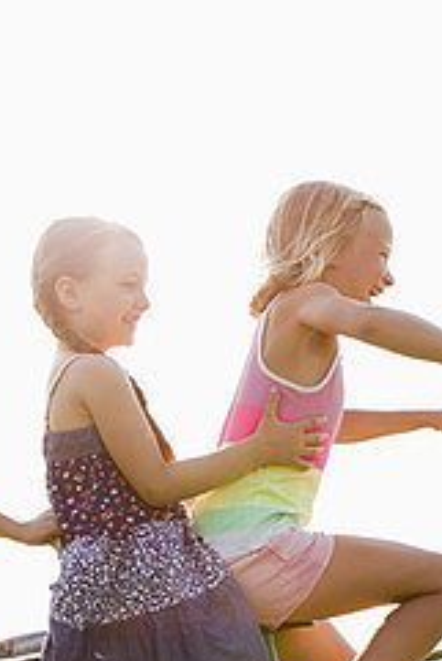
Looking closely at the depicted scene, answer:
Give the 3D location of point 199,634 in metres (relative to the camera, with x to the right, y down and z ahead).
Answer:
(-0.06, 0.85, 3.10)

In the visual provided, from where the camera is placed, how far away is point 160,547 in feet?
10.4

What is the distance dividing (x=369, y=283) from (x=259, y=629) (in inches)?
43.1

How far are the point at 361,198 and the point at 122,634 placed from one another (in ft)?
4.86

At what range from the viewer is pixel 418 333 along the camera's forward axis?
3.19m

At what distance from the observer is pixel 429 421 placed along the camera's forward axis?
3752 millimetres

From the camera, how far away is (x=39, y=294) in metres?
3.36

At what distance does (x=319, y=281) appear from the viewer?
3.45 metres

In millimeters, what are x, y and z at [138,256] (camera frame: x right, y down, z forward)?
(-235, -205, 3351)

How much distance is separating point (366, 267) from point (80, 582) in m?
1.27

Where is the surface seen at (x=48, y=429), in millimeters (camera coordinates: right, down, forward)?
(-496, 285, 3287)

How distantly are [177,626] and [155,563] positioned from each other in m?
0.19

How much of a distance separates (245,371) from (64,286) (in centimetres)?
59

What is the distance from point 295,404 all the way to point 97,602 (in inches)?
31.7

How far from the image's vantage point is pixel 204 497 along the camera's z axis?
342cm

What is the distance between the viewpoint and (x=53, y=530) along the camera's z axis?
132 inches

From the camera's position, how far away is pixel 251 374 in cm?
341

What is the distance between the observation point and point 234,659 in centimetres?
310
